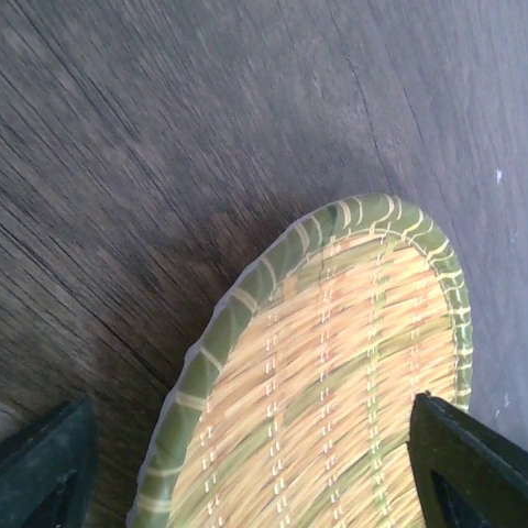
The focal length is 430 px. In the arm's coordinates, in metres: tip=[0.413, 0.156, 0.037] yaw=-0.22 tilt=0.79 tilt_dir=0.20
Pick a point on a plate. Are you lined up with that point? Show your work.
Plate: at (331, 374)
Going straight down, the gripper lands at: (219, 407)
Offset right in the image ≈ 0.056 m
Offset up in the image ≈ -0.010 m, after correcting for the viewing angle (in raw pixels, the point is above the landing spot)
Image right, in the arm's axes = (cos(yaw), sin(yaw)) = (cos(-0.22), sin(-0.22)) = (0.976, -0.218)
Image up, in the arm's axes = (-sin(yaw), cos(yaw)) = (0.218, 0.976)
Move = offset right × image right + offset up × image up = 0.056 × (0.976, -0.218) + (-0.010) × (0.218, 0.976) = (0.052, -0.022) m
New position = tip + move = (0.413, 0.156) + (0.052, -0.022) = (0.465, 0.134) m
Distance to move = √(0.052² + (-0.022)²) = 0.056 m
Lined up (within 0.02 m)? 0.056 ≥ 0.02, so no
